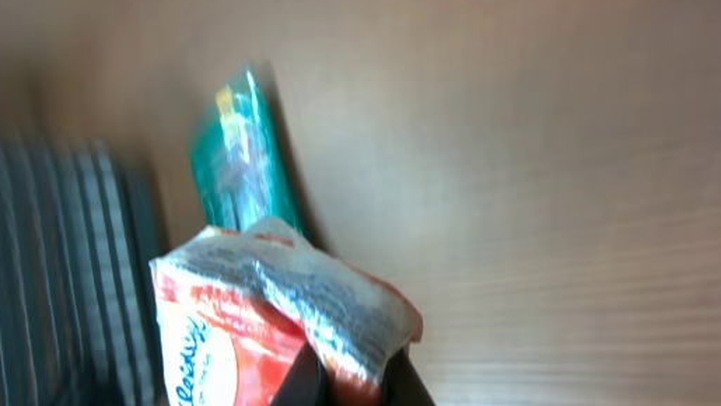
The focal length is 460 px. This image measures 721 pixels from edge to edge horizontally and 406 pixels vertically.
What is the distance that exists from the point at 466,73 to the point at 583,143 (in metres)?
0.09

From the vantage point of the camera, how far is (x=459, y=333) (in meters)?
0.32

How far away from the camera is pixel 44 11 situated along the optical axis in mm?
722

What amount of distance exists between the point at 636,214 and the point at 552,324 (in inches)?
3.27

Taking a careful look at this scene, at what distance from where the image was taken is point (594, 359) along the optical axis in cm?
27.1

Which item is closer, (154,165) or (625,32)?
(625,32)

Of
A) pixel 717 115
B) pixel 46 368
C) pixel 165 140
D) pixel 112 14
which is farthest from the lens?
pixel 112 14

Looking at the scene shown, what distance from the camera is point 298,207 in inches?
16.22

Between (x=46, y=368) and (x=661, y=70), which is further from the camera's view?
(x=46, y=368)

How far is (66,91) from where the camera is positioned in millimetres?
748

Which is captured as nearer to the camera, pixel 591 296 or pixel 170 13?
pixel 591 296

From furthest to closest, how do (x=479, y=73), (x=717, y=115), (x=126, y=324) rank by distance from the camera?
1. (x=126, y=324)
2. (x=479, y=73)
3. (x=717, y=115)

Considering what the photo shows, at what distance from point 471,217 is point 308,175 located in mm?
158

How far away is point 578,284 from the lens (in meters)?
0.27

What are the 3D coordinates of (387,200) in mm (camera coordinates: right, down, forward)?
(21, -2, 357)

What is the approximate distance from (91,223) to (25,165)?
0.09 metres

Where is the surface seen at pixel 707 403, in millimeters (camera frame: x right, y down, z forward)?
(182, 105, 239)

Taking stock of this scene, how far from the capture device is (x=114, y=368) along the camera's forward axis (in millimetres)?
491

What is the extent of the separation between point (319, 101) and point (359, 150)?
62 millimetres

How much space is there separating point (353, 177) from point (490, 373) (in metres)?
0.18

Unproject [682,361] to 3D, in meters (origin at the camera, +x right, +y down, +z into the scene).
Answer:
(0.173, 0.085, 0.245)

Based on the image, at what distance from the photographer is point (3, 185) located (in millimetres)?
466

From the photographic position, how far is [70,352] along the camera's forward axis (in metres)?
0.47
